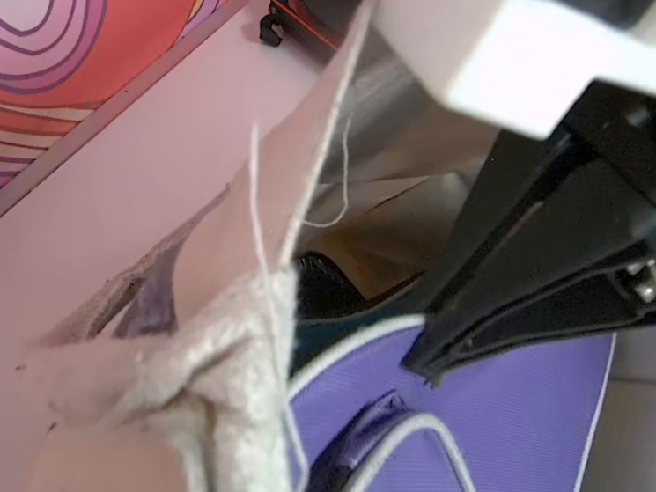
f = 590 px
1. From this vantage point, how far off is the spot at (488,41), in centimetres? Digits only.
9.9
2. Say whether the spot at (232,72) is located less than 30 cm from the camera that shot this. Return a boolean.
False
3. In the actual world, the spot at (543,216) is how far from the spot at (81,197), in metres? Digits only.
0.422
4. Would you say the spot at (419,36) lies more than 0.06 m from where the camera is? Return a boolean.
True
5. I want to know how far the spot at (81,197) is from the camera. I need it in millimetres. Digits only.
492
